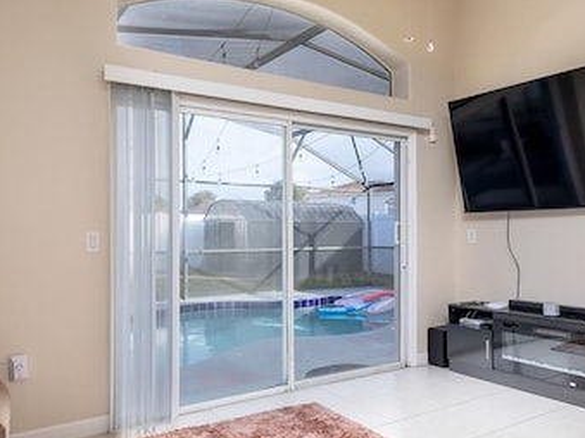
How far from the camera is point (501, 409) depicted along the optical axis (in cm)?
344

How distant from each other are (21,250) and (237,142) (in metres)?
1.65

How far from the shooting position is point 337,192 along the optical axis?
4.42 meters

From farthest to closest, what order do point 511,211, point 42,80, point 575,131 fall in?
point 511,211 → point 575,131 → point 42,80

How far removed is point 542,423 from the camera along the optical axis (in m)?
3.19

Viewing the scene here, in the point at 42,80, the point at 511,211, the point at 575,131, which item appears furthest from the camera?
the point at 511,211

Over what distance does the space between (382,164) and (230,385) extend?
7.75ft

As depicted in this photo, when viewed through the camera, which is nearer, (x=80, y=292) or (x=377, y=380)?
(x=80, y=292)

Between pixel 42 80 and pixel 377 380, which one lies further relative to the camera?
pixel 377 380

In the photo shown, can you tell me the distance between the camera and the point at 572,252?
3883 mm

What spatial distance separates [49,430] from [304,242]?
2214 millimetres

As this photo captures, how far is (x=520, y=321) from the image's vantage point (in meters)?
3.85

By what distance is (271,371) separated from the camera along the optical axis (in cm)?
400

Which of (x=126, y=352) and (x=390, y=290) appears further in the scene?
(x=390, y=290)

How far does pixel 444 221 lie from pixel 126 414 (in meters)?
3.19

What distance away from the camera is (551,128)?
12.2 ft

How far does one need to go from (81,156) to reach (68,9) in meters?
0.89

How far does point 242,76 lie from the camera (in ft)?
12.0

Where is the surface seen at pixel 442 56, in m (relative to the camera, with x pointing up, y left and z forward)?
(1.54, -1.42, 4.76)

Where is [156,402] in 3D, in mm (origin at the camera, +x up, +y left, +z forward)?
(-1185, 876, 3228)

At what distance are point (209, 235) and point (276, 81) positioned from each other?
49.7 inches

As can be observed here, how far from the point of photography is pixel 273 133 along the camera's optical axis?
396 centimetres

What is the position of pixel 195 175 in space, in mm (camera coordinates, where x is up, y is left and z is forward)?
(312, 689, 3614)
